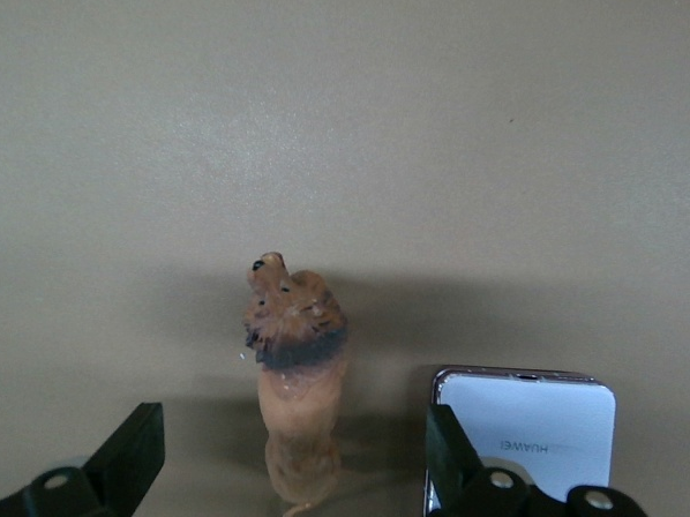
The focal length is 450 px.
Question: Are my fingertips within 0.011 meters of the lion statue at (298,384)? Answer yes or no.
Answer: No

Question: Compute the x-y correction (end-effector frame, no approach) needed to point the gripper at the phone at (535,432). Answer in metres. Digits only. Use signs: + is right and up.
Answer: (+0.100, -0.019)

Question: In this picture, how far from the camera is the phone at (535,432) (metres)? Digits only.
Answer: 0.188

